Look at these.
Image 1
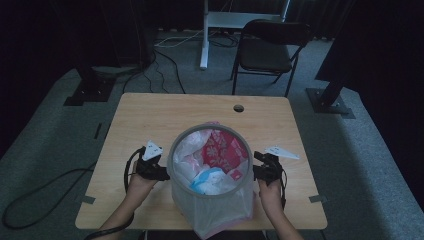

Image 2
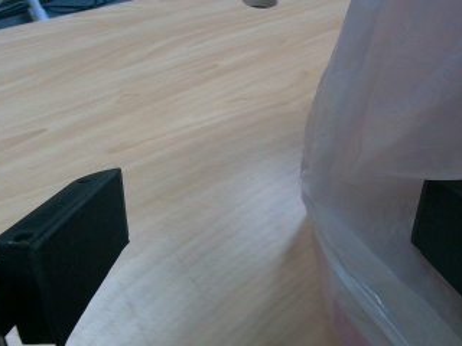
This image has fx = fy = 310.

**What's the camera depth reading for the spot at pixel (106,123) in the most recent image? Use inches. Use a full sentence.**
The spot at pixel (106,123) in the most recent image lies at roughly 10.8 inches from the camera.

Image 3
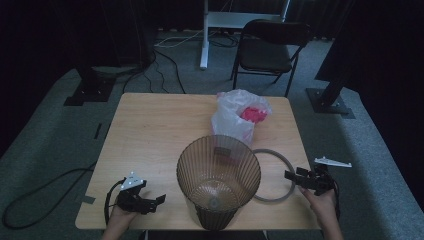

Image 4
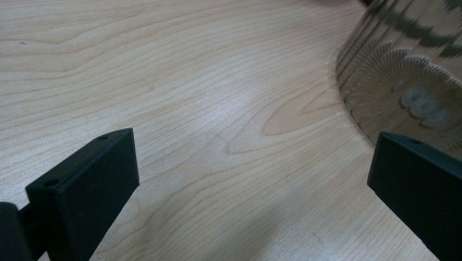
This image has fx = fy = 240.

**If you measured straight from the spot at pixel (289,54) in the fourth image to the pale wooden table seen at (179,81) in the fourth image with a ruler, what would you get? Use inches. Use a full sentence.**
Taking depth into account, the spot at pixel (289,54) in the fourth image and the pale wooden table seen at (179,81) in the fourth image are 3.9 inches apart.

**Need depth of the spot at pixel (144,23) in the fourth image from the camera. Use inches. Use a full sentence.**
The depth of the spot at pixel (144,23) in the fourth image is 7.1 inches.

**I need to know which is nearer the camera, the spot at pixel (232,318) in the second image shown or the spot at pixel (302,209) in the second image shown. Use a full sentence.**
The spot at pixel (232,318) in the second image shown and the spot at pixel (302,209) in the second image shown differ in depth, and the closer of them is the spot at pixel (232,318) in the second image shown.

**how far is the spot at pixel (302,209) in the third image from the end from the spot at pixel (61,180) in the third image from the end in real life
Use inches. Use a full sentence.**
The 3D distance between the spot at pixel (61,180) in the third image from the end and the spot at pixel (302,209) in the third image from the end comes to 7.0 inches.

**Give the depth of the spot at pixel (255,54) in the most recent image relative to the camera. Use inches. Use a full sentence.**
In camera coordinates, the spot at pixel (255,54) in the most recent image has a depth of 7.5 inches.

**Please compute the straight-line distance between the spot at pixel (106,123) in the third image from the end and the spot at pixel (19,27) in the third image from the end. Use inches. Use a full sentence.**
The spot at pixel (106,123) in the third image from the end and the spot at pixel (19,27) in the third image from the end sit about 8.3 inches from each other.

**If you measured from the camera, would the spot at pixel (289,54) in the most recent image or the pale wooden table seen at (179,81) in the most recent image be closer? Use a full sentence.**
Checking the spot at pixel (289,54) in the most recent image against the pale wooden table seen at (179,81) in the most recent image, the one with less depth is the pale wooden table seen at (179,81) in the most recent image.

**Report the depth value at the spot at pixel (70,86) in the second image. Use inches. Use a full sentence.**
The depth of the spot at pixel (70,86) in the second image is 12.0 inches.

